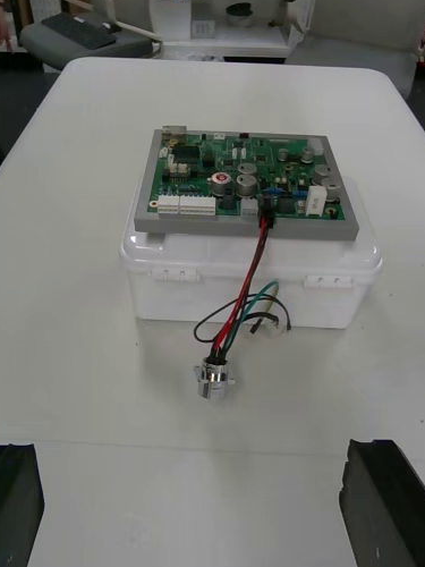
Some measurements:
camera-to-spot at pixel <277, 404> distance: 43.7cm.
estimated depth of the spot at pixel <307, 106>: 90.5cm.
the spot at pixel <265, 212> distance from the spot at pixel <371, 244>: 11.4cm.
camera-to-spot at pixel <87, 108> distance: 86.1cm.
